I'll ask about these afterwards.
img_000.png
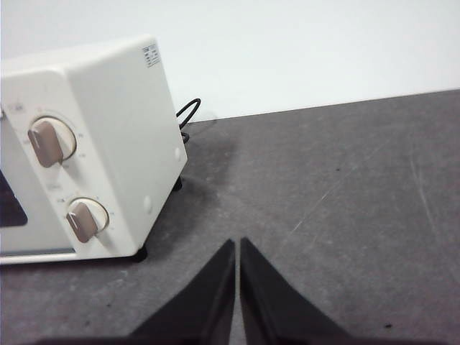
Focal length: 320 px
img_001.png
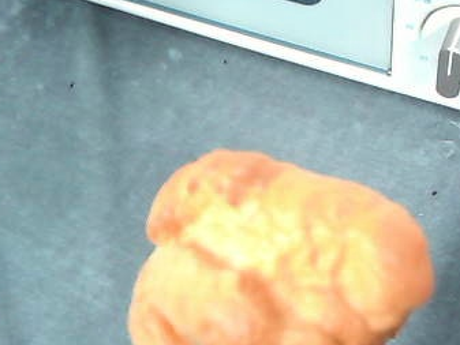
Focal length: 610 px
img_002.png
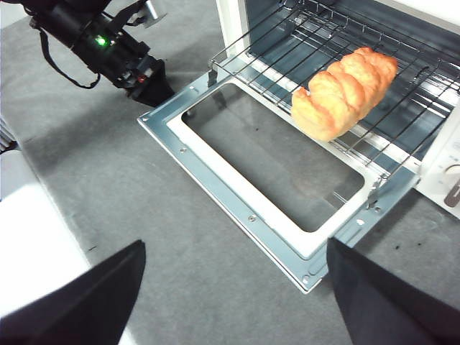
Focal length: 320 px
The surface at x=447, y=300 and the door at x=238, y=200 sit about 22 cm from each other.
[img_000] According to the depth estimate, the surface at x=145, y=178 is 33 cm from the camera.
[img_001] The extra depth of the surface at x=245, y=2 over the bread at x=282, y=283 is 22 cm.
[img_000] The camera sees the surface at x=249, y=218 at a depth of 38 cm.
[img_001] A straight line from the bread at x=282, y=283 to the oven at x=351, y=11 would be 21 cm long.
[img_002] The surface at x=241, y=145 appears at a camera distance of 43 cm.
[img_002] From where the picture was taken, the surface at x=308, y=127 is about 31 cm away.
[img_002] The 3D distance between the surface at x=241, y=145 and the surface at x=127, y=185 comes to 16 cm.
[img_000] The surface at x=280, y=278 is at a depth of 9 cm.
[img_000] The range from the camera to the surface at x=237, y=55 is 65 cm.
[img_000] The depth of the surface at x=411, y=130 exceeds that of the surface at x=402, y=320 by 28 cm.
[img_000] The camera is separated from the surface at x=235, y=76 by 67 cm.
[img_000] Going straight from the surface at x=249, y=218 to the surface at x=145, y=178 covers 13 cm.
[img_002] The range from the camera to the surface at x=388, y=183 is 33 cm.
